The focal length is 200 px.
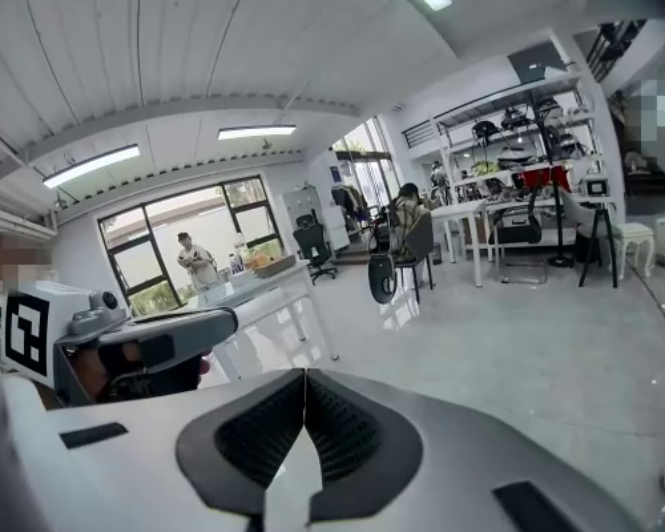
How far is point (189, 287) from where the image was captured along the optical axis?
3.445 m

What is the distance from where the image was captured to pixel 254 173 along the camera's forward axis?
4.240 m

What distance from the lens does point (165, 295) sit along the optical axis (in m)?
3.142

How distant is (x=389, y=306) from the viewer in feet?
6.736

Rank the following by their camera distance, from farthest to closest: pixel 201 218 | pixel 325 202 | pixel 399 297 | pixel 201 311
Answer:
pixel 325 202, pixel 201 218, pixel 399 297, pixel 201 311

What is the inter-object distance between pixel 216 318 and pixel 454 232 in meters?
3.188

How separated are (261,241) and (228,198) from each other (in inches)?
48.49

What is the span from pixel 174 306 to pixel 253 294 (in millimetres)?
3505

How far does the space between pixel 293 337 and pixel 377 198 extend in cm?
504.8

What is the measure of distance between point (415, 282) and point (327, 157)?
191.86 inches

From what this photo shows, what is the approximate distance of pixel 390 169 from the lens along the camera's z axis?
6.009m

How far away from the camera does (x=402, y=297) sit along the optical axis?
7.096ft

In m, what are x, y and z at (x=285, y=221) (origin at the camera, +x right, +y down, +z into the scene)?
(-1.017, -0.981, 4.230)

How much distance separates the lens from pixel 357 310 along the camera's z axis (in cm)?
218.0

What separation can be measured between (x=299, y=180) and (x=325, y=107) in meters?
2.207

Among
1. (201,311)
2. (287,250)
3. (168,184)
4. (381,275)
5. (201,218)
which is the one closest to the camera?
(201,311)

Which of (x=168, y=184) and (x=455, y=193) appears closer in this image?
(x=455, y=193)

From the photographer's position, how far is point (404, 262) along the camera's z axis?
1.845 metres

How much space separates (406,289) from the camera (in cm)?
232.1

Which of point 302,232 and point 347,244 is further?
point 347,244

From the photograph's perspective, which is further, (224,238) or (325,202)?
(325,202)

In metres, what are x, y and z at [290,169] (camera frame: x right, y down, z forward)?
(-1.007, -2.432, 4.690)

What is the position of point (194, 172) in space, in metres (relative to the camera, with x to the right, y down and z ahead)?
(-2.625, -1.873, 3.170)
